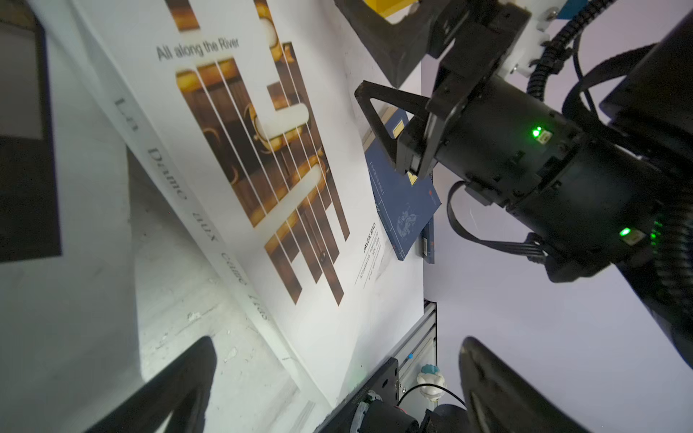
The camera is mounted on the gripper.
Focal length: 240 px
my fingertips and the large white book at (215, 82): how far apart? Roughly is fine.
The separation between the fingertips and the large white book at (215, 82) measures 12cm.
How far apart sideways are the gripper tips and the navy book at (408, 202), and in what direction? Roughly is fine.
Seen from the wrist camera, the navy book at (408, 202) is offset from the fingertips by 11cm right.
what depth is the navy book at (408, 202) at
Roughly is fine.
In camera coordinates, the navy book at (408, 202) has a depth of 39cm.
